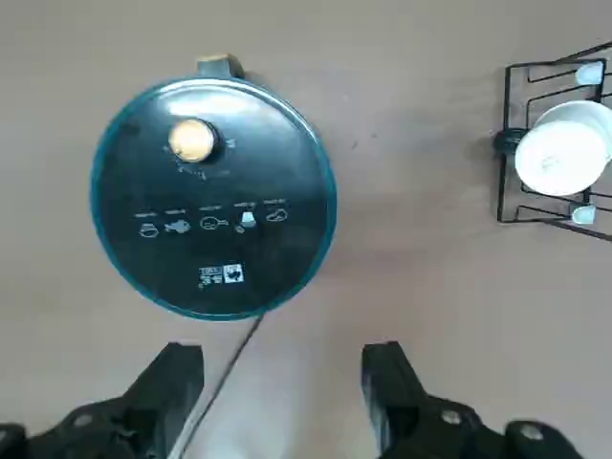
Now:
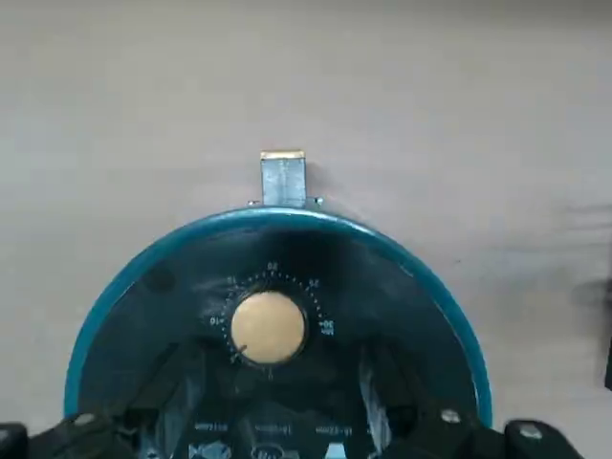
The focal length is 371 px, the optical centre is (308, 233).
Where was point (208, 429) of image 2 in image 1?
[174, 213]
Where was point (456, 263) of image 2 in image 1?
[373, 138]
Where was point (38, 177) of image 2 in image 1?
[35, 109]
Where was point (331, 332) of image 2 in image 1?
[233, 146]
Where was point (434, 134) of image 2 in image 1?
[344, 33]
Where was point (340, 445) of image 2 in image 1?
[250, 212]
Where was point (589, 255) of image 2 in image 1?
[476, 120]
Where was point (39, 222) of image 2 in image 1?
[44, 146]
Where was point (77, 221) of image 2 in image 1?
[74, 141]
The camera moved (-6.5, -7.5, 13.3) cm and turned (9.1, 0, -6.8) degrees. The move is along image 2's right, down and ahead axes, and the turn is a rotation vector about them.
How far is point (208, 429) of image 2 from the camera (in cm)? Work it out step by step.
Same point in image 1: (174, 213)
Lens distortion: small
Without the rotation = (174, 213) rotated by (-9.1, 0, 6.8) degrees = (174, 256)
Shift in y = 256 - 429 = -173 px
Pixels from centre = 256 - 233 = 23 px
Depth = (focal length * move down - pixels from centre * move ahead) / shift = (371 * (-7.5) - 23 * 13.3) / (-173) = (-2782.5 - 305.9) / (-173) = -3088.4 / (-173) = 17.9 cm
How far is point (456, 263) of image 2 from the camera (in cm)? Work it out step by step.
Same point in image 1: (373, 138)
Lens distortion: small
Without the rotation = (373, 138) rotated by (-9.1, 0, 6.8) degrees = (378, 207)
Shift in x = 378 - 456 = -78 px
Pixels from centre = 378 - 308 = 70 px
Depth = (focal length * move right - pixels from centre * move ahead) / shift = (371 * (-6.5) - 70 * 13.3) / (-78) = (-2411.5 - 931) / (-78) = -3342.5 / (-78) = 42.9 cm
